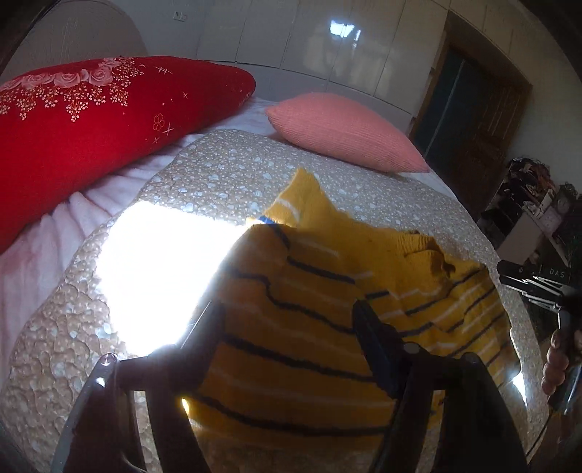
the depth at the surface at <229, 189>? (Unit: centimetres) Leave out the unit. 33.6
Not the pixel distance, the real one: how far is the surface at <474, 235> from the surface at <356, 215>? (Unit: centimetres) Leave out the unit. 40.6
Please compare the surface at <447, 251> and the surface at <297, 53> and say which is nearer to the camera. surface at <447, 251>
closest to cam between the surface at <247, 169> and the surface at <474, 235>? surface at <247, 169>
